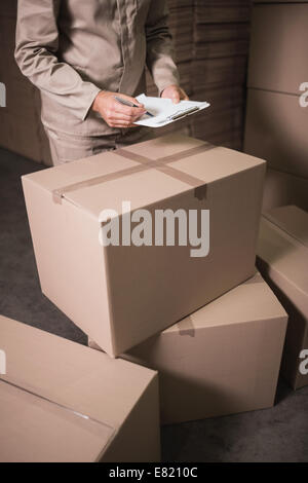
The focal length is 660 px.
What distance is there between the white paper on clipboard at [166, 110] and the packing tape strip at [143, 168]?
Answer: Approx. 22 centimetres.
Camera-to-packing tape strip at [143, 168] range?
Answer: Approx. 209 centimetres.
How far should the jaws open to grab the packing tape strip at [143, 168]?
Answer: Approx. 5 centimetres.
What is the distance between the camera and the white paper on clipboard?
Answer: Approx. 216 centimetres.
